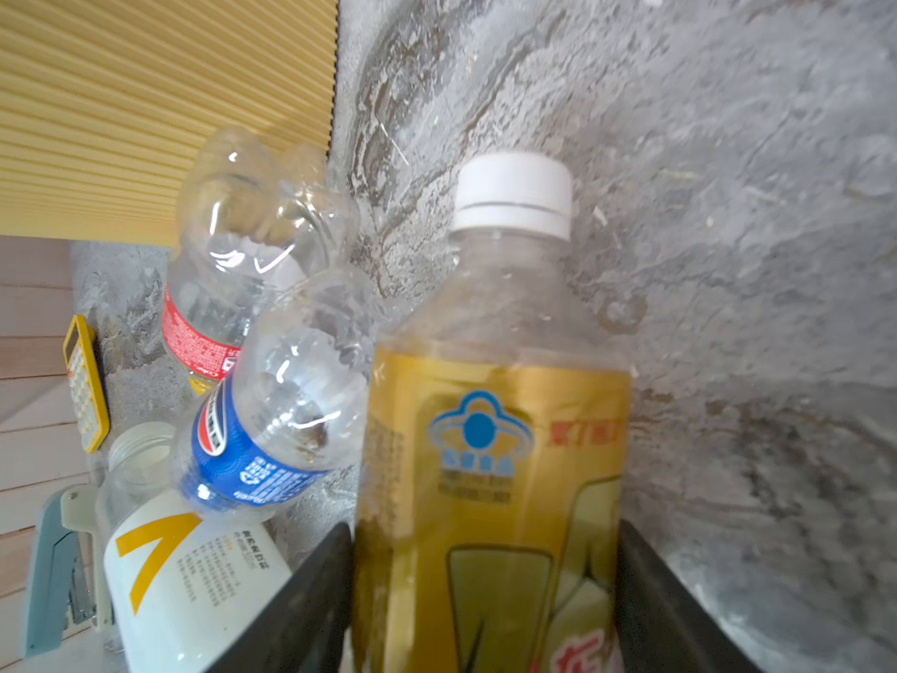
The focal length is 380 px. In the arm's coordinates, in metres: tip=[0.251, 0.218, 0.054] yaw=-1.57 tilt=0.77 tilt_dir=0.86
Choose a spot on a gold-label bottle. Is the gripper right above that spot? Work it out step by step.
Gold-label bottle: at (493, 433)
Where the gripper would land: (474, 543)
Gap right in the picture ≈ 0.017 m
Gap up in the picture ≈ 0.032 m
Picture right, in the arm's axes = (cos(yaw), sin(yaw)) = (cos(-1.57), sin(-1.57)) = (0.001, -1.000)
Picture up, in the arm's axes = (-sin(yaw), cos(yaw)) = (1.000, 0.001)
Move = gap right × picture right + gap up × picture up = 0.017 × (0.001, -1.000) + 0.032 × (1.000, 0.001) = (0.032, -0.017) m
Goal = tip + move = (0.251, 0.218) + (0.032, -0.017) = (0.283, 0.201) m
Length of the move = √(0.032² + (-0.017)²) = 0.036 m
Lined up (within 0.02 m)? 0.036 ≥ 0.02, so no
